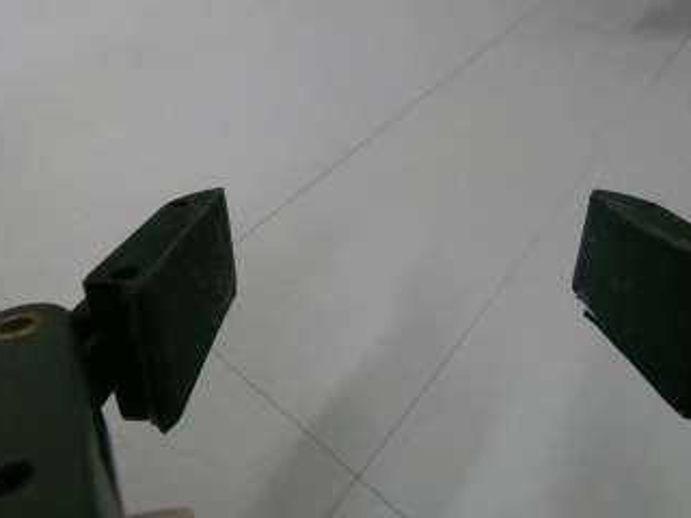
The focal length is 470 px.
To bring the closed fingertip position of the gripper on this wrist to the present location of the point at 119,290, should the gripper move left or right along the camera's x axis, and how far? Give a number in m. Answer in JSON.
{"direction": "left", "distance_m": 0.045}

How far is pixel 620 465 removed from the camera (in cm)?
13.3

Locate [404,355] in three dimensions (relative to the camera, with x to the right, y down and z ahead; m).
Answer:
(0.020, 0.032, 0.156)

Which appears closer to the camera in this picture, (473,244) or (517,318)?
(517,318)

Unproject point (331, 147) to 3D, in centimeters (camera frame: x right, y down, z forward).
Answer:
(-0.6, -5.2, 22.1)

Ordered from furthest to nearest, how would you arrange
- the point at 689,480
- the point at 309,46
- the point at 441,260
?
the point at 309,46 > the point at 441,260 > the point at 689,480

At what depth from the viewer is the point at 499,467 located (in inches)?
5.26

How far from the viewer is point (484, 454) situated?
13.6 cm

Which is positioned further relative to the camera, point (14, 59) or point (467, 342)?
point (14, 59)

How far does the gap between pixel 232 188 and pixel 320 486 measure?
126mm

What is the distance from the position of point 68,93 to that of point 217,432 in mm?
202

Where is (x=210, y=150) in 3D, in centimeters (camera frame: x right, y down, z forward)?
(-6.2, -5.0, 22.0)

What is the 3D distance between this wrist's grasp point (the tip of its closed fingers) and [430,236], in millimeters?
84

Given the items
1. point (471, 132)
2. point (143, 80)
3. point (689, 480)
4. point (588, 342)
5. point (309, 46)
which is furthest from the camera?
point (309, 46)

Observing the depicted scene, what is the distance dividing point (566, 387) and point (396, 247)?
0.258 ft

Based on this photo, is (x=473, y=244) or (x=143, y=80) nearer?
(x=473, y=244)

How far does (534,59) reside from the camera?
0.887 feet

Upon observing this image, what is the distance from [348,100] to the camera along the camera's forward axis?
9.62 inches

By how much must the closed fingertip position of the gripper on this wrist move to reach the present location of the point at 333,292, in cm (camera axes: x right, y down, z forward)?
(-1.6, 1.7, 6.4)

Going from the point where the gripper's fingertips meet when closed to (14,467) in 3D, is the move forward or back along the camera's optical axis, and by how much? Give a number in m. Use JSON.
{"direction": "back", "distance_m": 0.057}

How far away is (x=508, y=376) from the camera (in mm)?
150

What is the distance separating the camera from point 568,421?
0.463ft

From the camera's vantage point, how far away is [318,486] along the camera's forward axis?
132 mm

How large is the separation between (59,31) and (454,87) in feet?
0.774

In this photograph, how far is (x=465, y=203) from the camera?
19.8cm

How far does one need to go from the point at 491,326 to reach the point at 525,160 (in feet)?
0.311

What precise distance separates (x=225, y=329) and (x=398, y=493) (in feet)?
0.253
